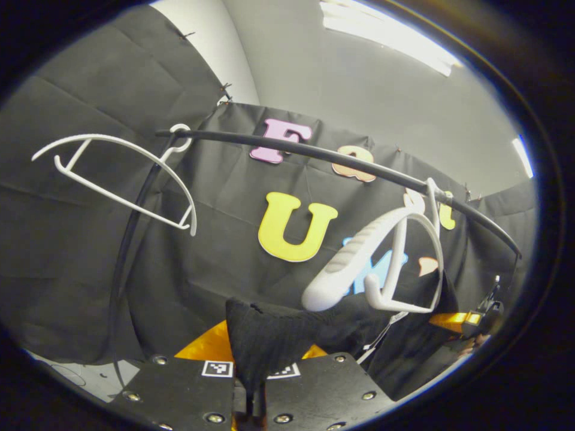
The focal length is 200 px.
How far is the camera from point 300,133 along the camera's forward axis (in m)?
1.053

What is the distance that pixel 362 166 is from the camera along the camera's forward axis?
0.244 metres

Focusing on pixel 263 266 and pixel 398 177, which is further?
pixel 263 266

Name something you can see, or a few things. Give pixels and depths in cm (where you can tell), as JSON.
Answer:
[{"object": "black ribbed garment", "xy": [280, 341]}, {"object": "white hanger", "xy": [375, 263]}, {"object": "black rail", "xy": [322, 155], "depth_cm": 24.9}]

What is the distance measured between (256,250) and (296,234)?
18.8 centimetres

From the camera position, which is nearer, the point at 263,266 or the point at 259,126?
the point at 263,266

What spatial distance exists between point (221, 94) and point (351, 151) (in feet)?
3.288

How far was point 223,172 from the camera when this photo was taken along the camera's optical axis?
0.901 metres

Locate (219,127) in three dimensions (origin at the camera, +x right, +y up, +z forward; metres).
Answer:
(-0.426, 0.676, 1.100)

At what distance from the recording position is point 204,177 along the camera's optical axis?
2.824ft

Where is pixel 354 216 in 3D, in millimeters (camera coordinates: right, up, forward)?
(312, -3, 854)

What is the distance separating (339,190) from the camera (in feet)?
2.949

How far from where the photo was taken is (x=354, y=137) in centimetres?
104.2

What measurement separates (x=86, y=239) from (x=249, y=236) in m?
0.734

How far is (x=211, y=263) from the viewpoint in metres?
0.720

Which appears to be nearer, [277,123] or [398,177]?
[398,177]

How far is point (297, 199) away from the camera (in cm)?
86.0

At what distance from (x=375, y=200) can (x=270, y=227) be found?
54.4 centimetres
